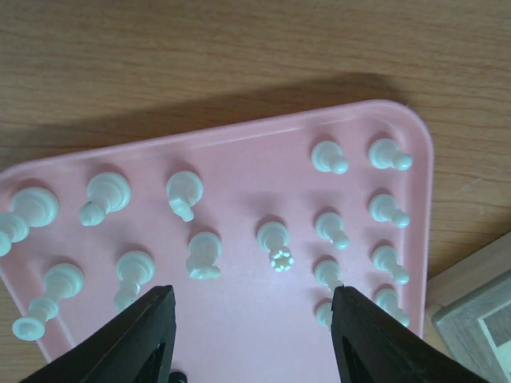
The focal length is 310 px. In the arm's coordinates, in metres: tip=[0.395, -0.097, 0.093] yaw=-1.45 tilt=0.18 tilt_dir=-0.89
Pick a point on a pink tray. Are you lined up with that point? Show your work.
Pink tray: pixel (249, 329)
Going straight down, the gripper lands at: (233, 211)
Gap right in the image ≈ 0.008 m
Gap up in the image ≈ -0.082 m
Image right, in the arm's axes = (cos(yaw), sin(yaw)) = (cos(-1.45), sin(-1.45)) = (0.121, -0.993)
Image up, in the arm's axes = (-sin(yaw), cos(yaw)) = (0.993, 0.121)
Move = gap right × image right + gap up × image up = 0.008 × (0.121, -0.993) + (-0.082) × (0.993, 0.121) = (-0.080, -0.018) m
Target = tip + move = (0.395, -0.097) + (-0.080, -0.018) = (0.315, -0.115) m
Length of the move = √((-0.080)² + (-0.018)²) = 0.082 m
Lined up (within 0.02 m)? 0.082 ≥ 0.02, so no
